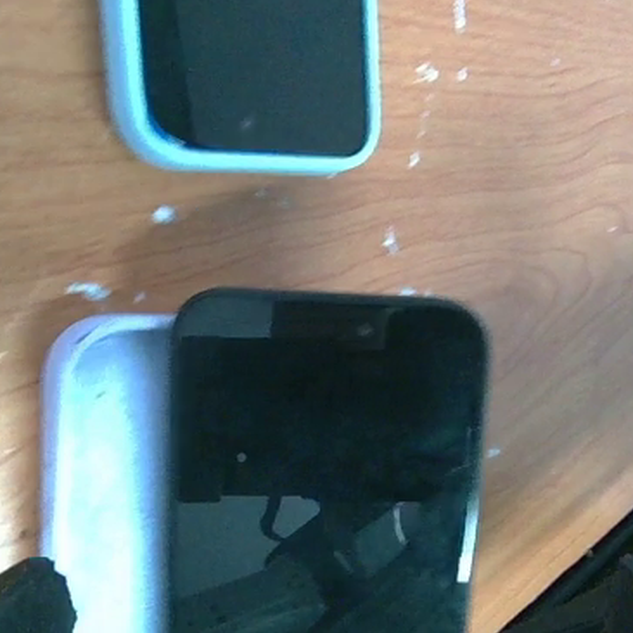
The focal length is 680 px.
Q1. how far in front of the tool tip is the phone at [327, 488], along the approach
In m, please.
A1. ~0.050 m.

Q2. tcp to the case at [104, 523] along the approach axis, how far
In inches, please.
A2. ~2.1 in.

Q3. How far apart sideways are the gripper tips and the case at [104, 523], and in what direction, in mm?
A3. 54 mm to the left.

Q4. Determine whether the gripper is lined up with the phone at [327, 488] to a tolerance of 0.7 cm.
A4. No.

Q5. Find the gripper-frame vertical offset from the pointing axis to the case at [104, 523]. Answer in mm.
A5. 30 mm down.

